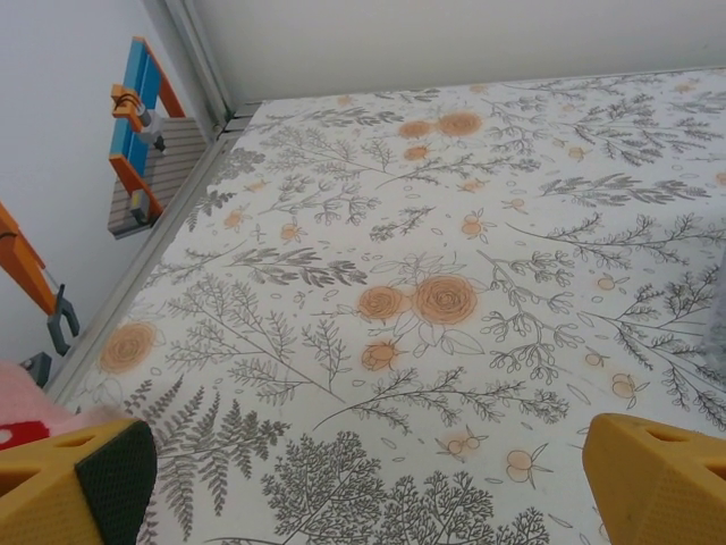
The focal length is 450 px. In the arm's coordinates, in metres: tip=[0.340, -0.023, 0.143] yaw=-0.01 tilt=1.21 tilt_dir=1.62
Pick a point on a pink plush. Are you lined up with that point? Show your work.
Pink plush: pixel (28, 397)
Spot straight below the gripper: below the image
Offset right in the image ≈ -0.181 m
Offset up in the image ≈ 0.066 m
Image right, in the arm's axes = (cos(yaw), sin(yaw)) = (cos(-0.01), sin(-0.01)) = (1.000, -0.010)
Image up, in the arm's axes = (-sin(yaw), cos(yaw)) = (0.010, 1.000)
Move = offset right × image right + offset up × image up = -0.181 × (1.000, -0.010) + 0.066 × (0.010, 1.000) = (-0.180, 0.068) m
New position = tip + move = (0.340, -0.023) + (-0.180, 0.068) = (0.160, 0.045) m
Length of the move = √((-0.180)² + 0.068²) = 0.192 m
Lined up (within 0.02 m)? 0.192 ≥ 0.02, so no
